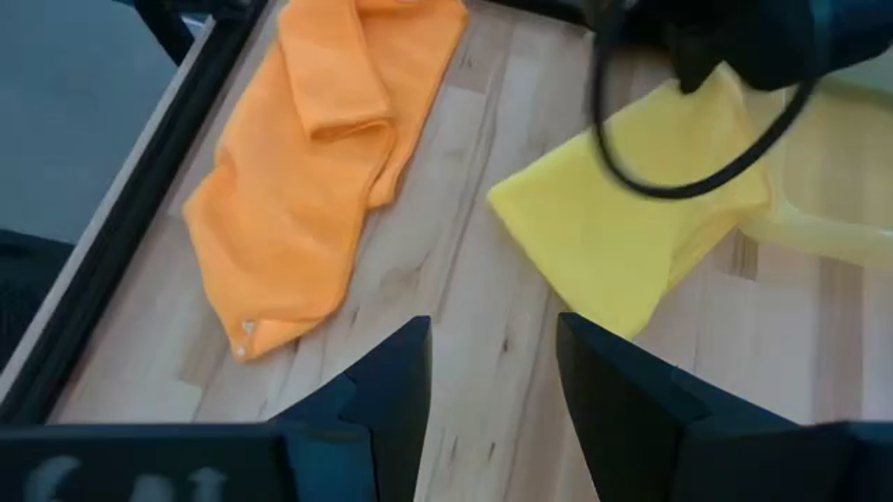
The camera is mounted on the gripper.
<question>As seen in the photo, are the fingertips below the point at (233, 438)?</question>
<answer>no</answer>
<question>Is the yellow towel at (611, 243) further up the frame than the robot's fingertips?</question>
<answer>yes</answer>
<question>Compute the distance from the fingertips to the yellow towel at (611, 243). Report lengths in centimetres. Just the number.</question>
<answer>26.6</answer>
